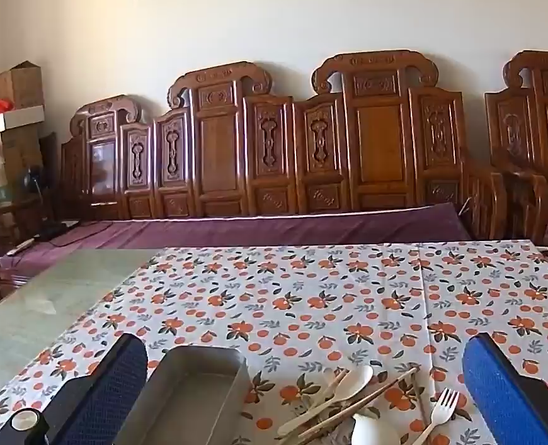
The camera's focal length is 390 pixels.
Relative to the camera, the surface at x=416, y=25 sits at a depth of 139.2 cm.
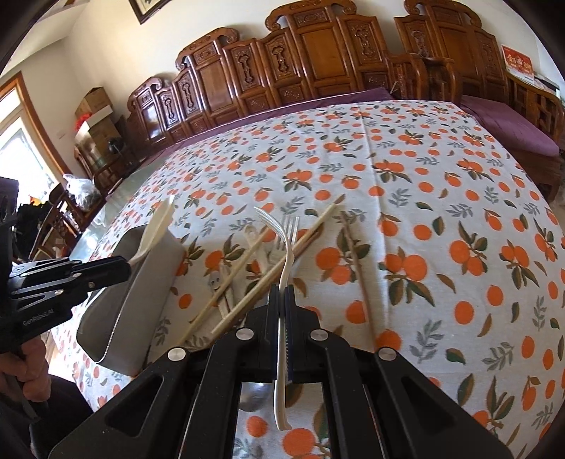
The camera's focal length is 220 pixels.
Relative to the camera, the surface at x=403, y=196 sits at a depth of 23.0 cm.
